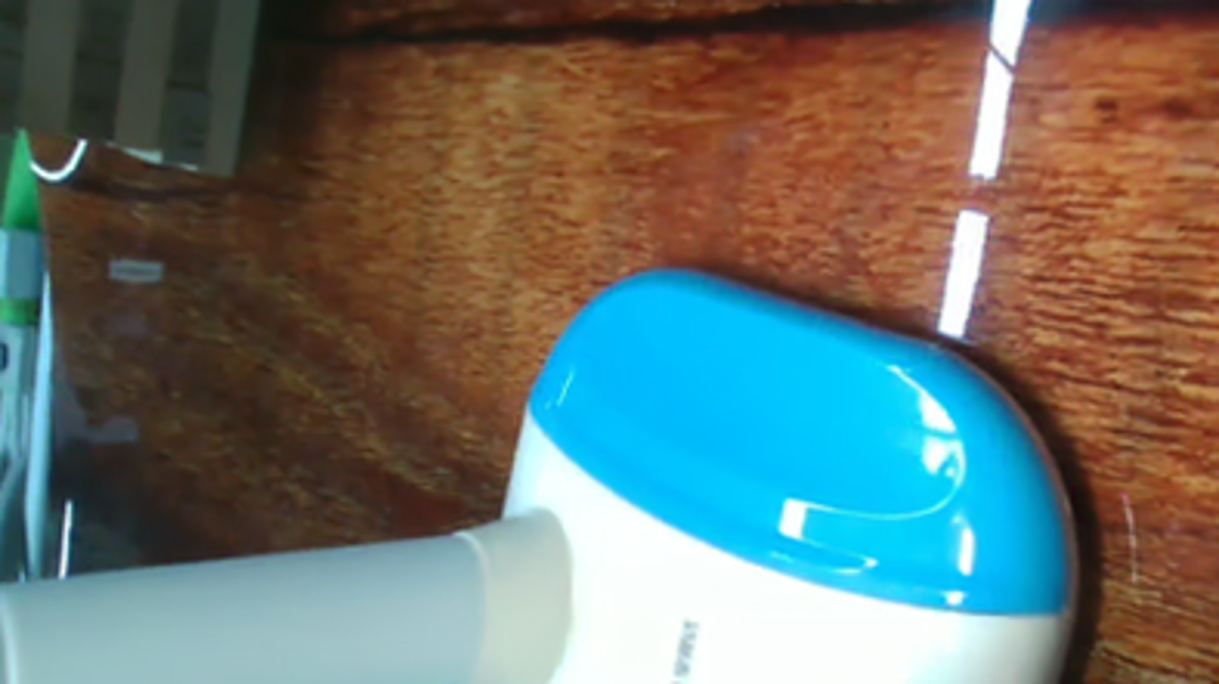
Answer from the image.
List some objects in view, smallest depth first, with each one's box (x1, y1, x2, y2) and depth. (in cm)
wooden block: [68, 59, 121, 142], 44.4 cm
wooden block: [158, 87, 213, 167], 46.8 cm

